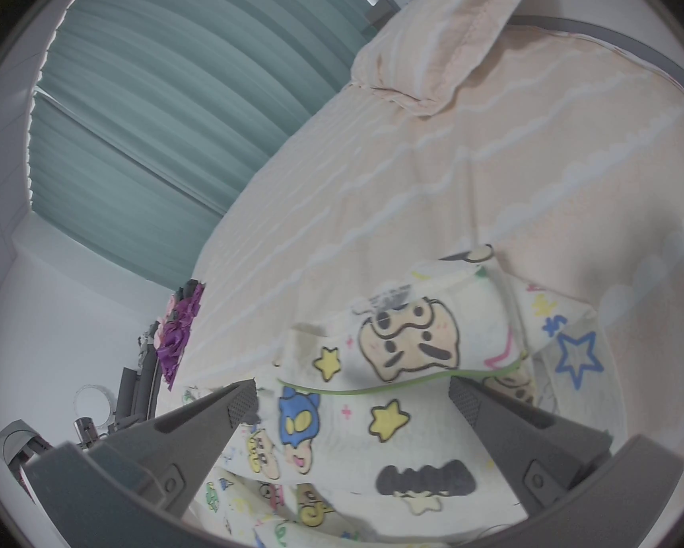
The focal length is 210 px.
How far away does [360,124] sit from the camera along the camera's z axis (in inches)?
13.26

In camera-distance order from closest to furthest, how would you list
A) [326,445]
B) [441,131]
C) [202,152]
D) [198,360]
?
[326,445], [441,131], [198,360], [202,152]

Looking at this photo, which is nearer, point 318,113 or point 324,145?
point 324,145

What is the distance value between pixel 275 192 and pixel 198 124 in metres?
1.19

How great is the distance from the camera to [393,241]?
0.16 metres

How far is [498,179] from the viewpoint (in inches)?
4.79

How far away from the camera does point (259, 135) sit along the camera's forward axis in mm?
1152

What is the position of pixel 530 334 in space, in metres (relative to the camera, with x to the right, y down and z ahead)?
(0.075, 0.023, 0.061)

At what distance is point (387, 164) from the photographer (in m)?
0.22

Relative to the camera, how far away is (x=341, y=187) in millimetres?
261

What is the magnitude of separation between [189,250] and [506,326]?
2350mm

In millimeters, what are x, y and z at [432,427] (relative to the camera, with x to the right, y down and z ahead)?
(43, 73, 78)

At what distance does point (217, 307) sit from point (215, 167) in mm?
1329

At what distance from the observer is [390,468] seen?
7.1cm

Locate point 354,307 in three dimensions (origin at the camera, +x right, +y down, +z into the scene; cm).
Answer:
(0.9, 2.4, 14.6)

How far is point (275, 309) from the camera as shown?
0.794ft

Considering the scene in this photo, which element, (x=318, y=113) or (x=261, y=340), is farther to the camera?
(x=318, y=113)

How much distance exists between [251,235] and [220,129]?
3.873 feet

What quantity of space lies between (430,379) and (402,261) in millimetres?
86

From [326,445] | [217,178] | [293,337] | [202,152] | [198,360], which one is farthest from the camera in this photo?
[217,178]

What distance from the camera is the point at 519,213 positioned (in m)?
0.10

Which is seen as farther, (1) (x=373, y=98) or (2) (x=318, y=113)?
(2) (x=318, y=113)

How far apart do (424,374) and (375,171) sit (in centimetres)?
21.7
